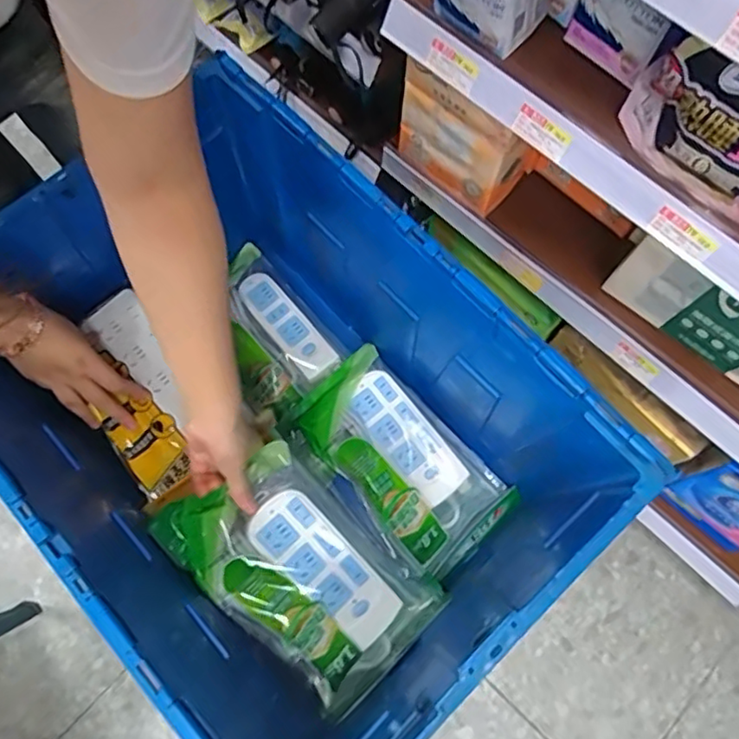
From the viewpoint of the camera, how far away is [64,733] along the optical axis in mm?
1095

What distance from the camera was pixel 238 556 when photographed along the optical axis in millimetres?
598

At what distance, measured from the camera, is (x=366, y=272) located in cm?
66.4

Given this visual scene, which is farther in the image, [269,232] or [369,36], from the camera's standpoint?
[269,232]

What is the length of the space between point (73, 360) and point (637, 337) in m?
0.670

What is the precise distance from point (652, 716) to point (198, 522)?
944mm

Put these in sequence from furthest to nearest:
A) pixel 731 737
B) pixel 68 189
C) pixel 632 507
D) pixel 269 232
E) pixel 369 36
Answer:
pixel 731 737 > pixel 269 232 > pixel 369 36 > pixel 68 189 > pixel 632 507

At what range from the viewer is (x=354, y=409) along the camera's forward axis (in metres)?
0.753

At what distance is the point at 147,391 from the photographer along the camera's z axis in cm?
67.3

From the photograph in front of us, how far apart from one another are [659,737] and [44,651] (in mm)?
1125

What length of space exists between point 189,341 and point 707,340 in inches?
24.22

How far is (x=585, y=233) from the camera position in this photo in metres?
0.844

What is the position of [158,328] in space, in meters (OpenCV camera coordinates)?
(-0.172, -0.034, 0.493)

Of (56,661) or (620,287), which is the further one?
(56,661)

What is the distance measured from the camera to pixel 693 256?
58.0 cm

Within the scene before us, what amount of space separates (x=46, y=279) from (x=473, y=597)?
61.6 cm

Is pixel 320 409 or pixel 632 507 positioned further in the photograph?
pixel 320 409

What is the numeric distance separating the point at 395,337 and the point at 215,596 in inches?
13.71

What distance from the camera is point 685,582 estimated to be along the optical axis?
44.73 inches

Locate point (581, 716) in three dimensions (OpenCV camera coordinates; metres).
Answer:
(0.379, 0.621, 1.075)

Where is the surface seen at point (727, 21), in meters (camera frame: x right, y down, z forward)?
(0.243, -0.236, 0.408)

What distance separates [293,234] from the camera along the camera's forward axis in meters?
0.760

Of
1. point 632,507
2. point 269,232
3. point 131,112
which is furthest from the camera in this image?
point 269,232
